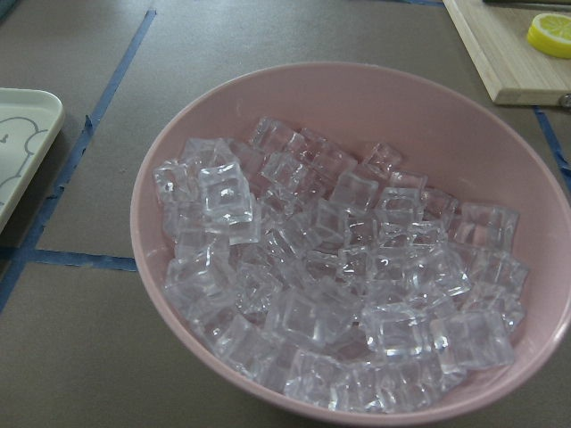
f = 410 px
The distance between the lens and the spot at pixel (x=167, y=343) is 24.5 centimeters.
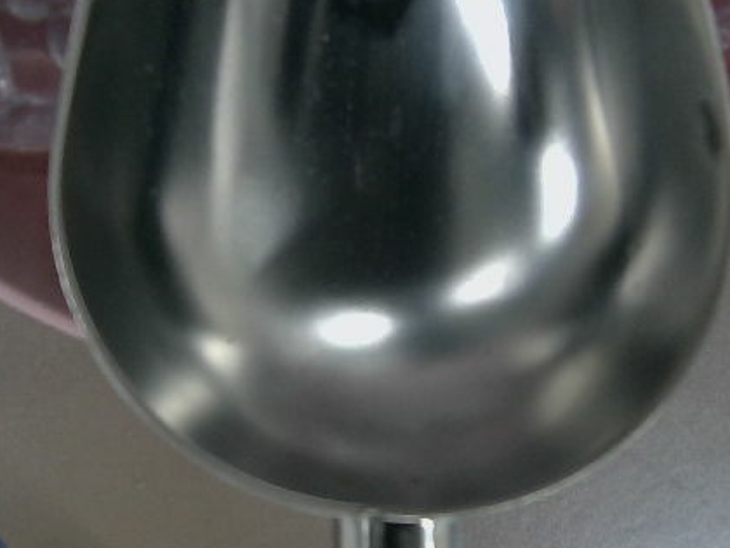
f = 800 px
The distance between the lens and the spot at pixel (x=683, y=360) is 11.5 centimeters.
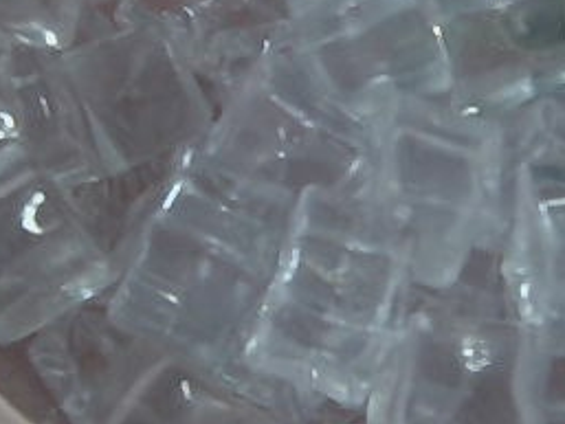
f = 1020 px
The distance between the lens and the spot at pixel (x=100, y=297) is 16.7 centimeters.
